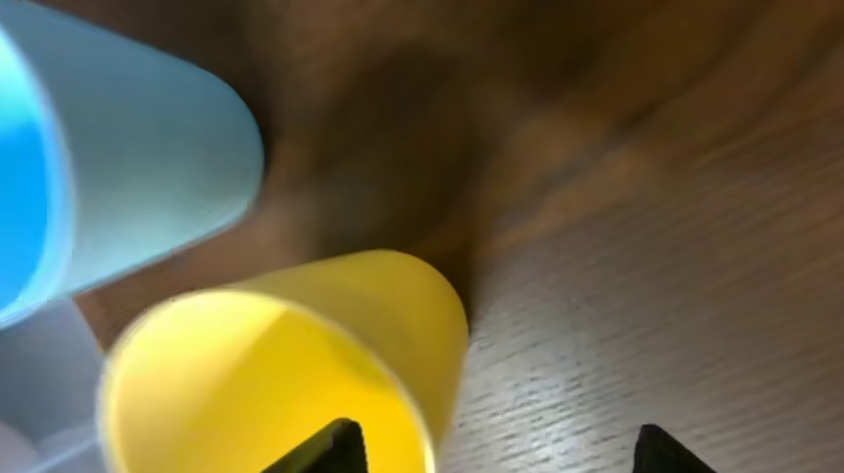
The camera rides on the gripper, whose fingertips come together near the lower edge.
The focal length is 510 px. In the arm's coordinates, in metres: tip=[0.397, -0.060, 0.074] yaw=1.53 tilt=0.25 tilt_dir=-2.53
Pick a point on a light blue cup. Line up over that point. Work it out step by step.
Light blue cup: pixel (124, 172)
Where the gripper would land: (531, 324)
Offset right in the image ≈ -0.083 m
Offset up in the image ≈ 0.053 m
Image right, in the arm's axes = (cos(yaw), sin(yaw)) = (cos(1.53), sin(1.53)) = (0.041, 0.999)
Image up, in the arm's axes = (-sin(yaw), cos(yaw)) = (-0.999, 0.041)
Move = offset right × image right + offset up × image up = -0.083 × (0.041, 0.999) + 0.053 × (-0.999, 0.041) = (-0.056, -0.081) m
New position = tip + move = (0.397, -0.060) + (-0.056, -0.081) = (0.341, -0.141) m
Distance to move = √((-0.056)² + (-0.081)²) = 0.098 m
Already lined up (within 0.02 m)? 0.098 ≥ 0.02, so no
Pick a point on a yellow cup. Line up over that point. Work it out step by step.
Yellow cup: pixel (278, 389)
Where the gripper would land: (531, 324)
Offset right in the image ≈ -0.072 m
Offset up in the image ≈ -0.011 m
Image right, in the arm's axes = (cos(yaw), sin(yaw)) = (cos(1.53), sin(1.53)) = (0.041, 0.999)
Image up, in the arm's axes = (-sin(yaw), cos(yaw)) = (-0.999, 0.041)
Move = offset right × image right + offset up × image up = -0.072 × (0.041, 0.999) + (-0.011) × (-0.999, 0.041) = (0.008, -0.072) m
New position = tip + move = (0.397, -0.060) + (0.008, -0.072) = (0.405, -0.132) m
Distance to move = √(0.008² + (-0.072)²) = 0.072 m
Already lined up (within 0.02 m)? 0.072 ≥ 0.02, so no
